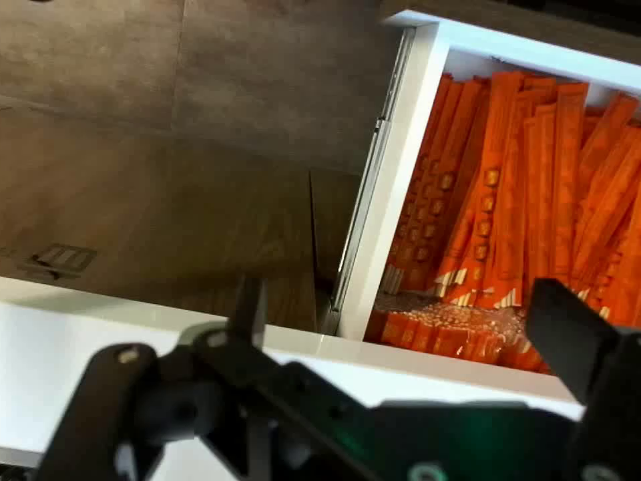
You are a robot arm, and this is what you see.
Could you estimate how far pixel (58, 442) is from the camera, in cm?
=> 8.1
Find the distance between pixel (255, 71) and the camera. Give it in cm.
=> 116.7
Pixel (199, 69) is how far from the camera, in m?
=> 1.164
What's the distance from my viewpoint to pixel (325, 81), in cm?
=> 117.4
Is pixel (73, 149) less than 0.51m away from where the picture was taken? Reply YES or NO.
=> NO.
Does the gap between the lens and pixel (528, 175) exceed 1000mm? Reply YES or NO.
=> NO.
